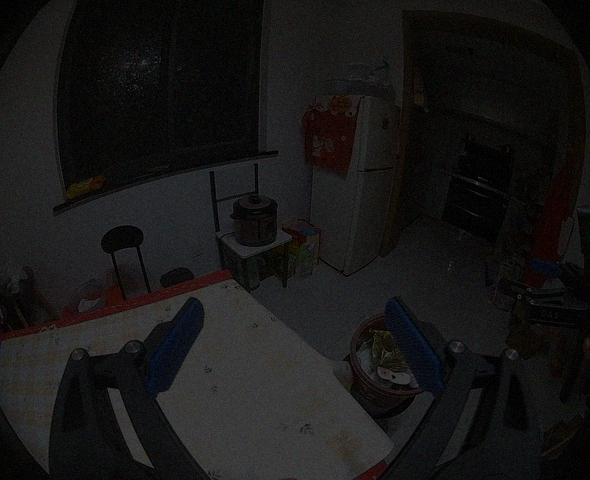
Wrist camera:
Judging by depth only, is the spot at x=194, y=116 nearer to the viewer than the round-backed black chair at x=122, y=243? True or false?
False.
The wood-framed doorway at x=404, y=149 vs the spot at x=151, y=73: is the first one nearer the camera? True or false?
False.
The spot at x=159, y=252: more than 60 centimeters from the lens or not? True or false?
True.
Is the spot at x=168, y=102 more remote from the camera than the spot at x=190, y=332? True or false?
True.
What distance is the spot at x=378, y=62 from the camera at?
118.6 centimeters.
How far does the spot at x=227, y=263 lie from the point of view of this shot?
162.4 centimeters.
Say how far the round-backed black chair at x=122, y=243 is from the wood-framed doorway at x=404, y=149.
197.0 centimeters.
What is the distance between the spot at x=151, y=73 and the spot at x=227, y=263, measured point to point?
143.4 centimeters.
